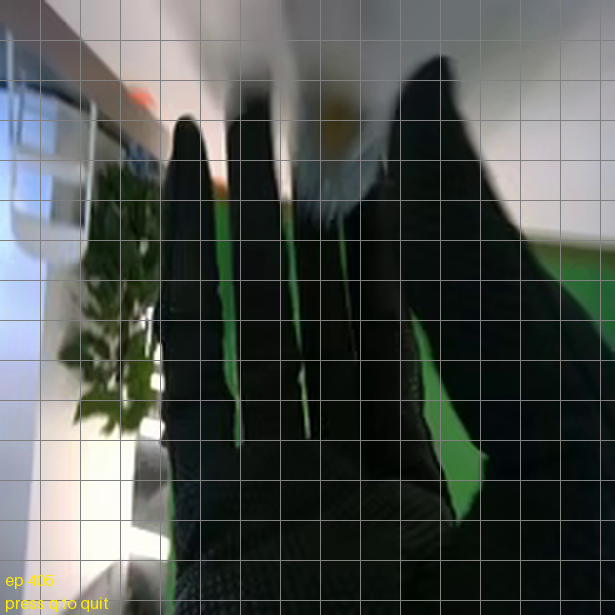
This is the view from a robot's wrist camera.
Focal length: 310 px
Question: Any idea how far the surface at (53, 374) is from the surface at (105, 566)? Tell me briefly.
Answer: 1.47 m or so.

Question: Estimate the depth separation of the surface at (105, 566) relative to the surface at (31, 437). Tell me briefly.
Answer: Close to 0.86 m.

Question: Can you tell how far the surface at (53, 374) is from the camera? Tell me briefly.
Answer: The surface at (53, 374) sits about 2.57 m away.

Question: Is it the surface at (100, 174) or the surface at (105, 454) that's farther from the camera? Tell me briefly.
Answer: Looks like the surface at (105, 454).

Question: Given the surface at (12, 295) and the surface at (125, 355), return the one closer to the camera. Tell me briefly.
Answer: That would be the surface at (12, 295).

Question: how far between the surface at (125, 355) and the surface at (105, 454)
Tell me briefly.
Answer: It comes to 0.75 m.

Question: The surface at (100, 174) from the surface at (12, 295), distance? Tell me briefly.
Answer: Around 0.84 m.

